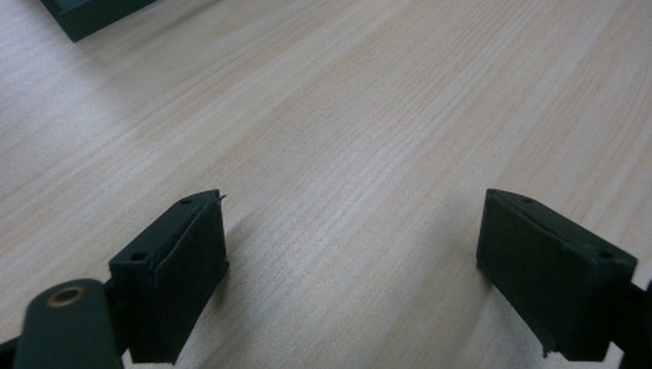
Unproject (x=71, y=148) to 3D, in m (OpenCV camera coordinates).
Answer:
(-0.095, -0.014, 0.124)

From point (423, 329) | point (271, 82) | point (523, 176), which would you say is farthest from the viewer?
point (271, 82)

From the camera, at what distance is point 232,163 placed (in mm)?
121

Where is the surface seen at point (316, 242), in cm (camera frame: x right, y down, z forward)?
(-0.3, 1.8, 10.7)

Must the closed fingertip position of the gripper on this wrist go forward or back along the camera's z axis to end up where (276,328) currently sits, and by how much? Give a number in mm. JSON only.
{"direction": "back", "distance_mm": 19}

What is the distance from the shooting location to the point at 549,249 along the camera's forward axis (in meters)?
0.067

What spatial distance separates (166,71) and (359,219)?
10.5 centimetres

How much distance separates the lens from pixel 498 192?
87 mm

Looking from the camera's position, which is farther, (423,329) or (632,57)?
(632,57)

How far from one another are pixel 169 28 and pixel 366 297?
150mm

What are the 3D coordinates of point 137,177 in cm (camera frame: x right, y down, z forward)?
(-6.7, -0.3, 11.8)

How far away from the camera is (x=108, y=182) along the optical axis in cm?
11.7

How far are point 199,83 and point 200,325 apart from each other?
96 mm

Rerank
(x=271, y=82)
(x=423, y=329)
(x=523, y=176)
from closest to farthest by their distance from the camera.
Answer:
(x=423, y=329) < (x=523, y=176) < (x=271, y=82)

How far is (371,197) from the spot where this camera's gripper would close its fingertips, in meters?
0.007

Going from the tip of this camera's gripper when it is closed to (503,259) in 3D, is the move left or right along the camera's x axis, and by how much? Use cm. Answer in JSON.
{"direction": "right", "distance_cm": 3.4}

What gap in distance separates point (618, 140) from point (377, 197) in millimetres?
100

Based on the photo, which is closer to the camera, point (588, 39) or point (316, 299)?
point (316, 299)

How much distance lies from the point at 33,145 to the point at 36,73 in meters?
0.041

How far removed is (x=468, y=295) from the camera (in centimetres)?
10.0

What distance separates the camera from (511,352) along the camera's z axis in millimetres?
88

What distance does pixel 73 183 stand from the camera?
11.6 cm

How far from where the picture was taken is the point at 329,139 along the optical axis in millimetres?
127

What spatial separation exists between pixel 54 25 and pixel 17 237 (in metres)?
0.111

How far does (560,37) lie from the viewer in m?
0.158

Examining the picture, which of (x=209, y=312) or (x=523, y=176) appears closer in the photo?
(x=209, y=312)

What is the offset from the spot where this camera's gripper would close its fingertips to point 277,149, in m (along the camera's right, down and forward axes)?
(-0.028, -0.020, 0.011)
